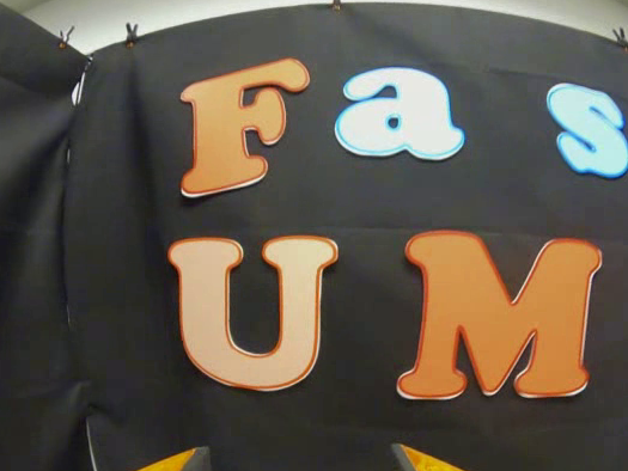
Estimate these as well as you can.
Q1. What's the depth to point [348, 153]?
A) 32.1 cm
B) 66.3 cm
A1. B) 66.3 cm

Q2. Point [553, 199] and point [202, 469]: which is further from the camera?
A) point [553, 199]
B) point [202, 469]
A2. A) point [553, 199]

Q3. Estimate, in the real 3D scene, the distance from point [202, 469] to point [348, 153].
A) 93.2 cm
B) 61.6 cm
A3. B) 61.6 cm

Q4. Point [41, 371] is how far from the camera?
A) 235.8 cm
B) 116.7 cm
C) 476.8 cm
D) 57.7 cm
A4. D) 57.7 cm

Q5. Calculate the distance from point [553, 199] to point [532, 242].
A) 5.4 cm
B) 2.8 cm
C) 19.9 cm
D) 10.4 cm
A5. D) 10.4 cm

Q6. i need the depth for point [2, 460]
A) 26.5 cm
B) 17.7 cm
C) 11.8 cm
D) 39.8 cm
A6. D) 39.8 cm

